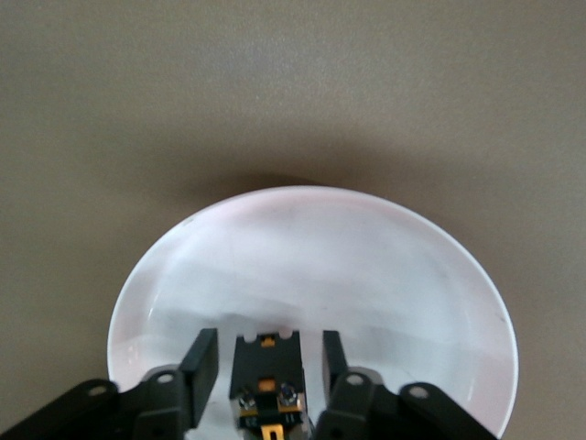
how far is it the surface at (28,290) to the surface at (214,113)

around 13 centimetres

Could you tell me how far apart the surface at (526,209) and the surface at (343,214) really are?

around 8 centimetres

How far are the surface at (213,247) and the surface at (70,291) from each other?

around 8 centimetres

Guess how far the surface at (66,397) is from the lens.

around 11 centimetres

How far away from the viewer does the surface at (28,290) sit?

around 18 centimetres

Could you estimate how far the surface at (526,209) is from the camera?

around 15 centimetres

